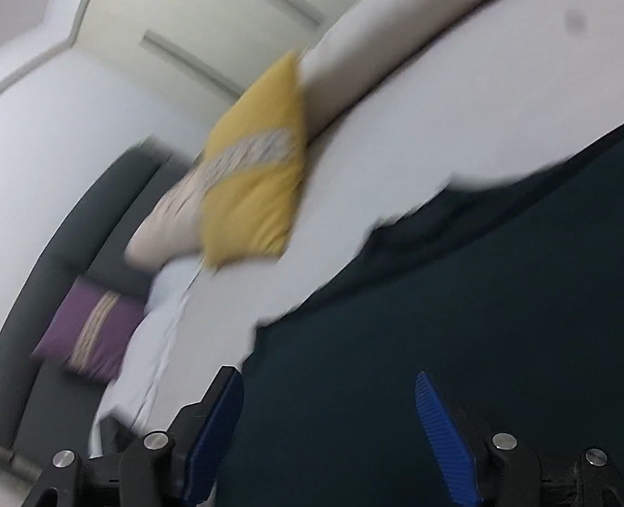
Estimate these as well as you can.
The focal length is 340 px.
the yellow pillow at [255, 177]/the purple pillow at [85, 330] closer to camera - the yellow pillow
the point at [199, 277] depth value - 115.2 cm
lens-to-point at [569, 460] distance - 5.3 cm
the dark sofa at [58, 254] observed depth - 132.6 cm
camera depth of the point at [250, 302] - 61.5 cm
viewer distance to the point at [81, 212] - 148.9 cm
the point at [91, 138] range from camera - 178.6 cm
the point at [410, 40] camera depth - 53.6 cm
